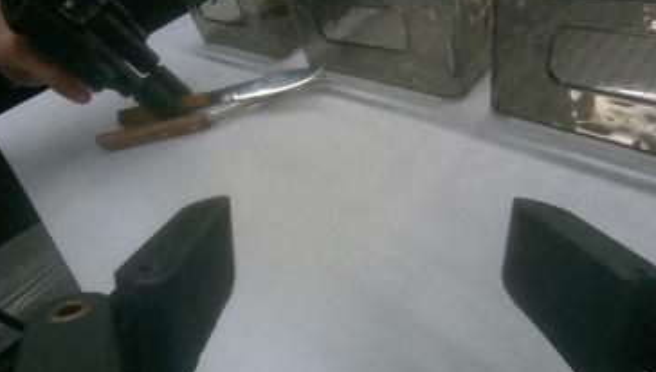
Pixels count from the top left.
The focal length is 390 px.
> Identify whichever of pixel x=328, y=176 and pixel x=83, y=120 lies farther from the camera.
Pixel x=83, y=120 is the more distant one.
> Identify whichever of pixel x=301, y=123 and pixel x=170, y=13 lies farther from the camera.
Pixel x=170, y=13 is the more distant one.
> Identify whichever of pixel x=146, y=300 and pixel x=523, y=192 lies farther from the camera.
Pixel x=523, y=192 is the more distant one.
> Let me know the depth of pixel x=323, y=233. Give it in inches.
Roughly 8.5 inches.
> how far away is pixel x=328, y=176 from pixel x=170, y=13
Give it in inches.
Close to 18.1 inches.
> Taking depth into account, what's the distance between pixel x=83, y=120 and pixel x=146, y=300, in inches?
Looks like 15.9 inches.
